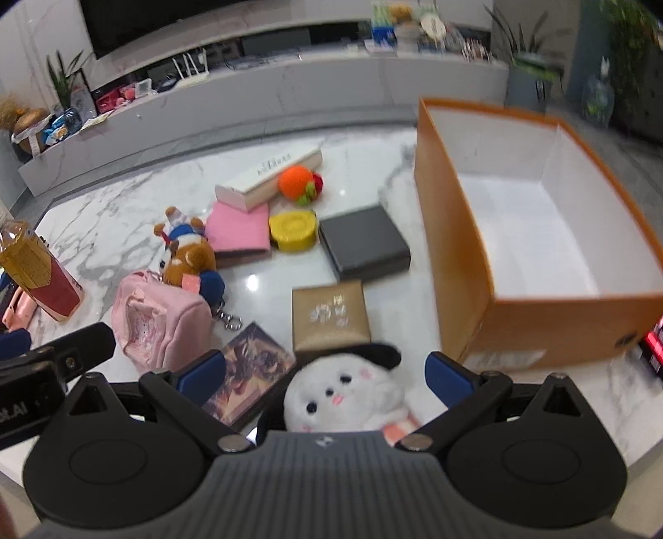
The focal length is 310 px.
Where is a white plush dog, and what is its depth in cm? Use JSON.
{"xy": [342, 392], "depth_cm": 17.9}
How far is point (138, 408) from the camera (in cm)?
7.3
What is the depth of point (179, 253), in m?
0.27
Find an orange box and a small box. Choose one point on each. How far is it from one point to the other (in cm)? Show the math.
Orange box: pixel (546, 261), depth ~ 29.3 cm
Small box: pixel (364, 246), depth ~ 28.8 cm
Offset across the image ~ 21.8 cm
Depth offset = 29.3 - 28.8 = 0.5 cm
Straight-line distance = sqrt(offset across the image**2 + depth offset**2) = sqrt(21.8**2 + 0.5**2) = 21.8 cm
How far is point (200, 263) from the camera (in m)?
0.27
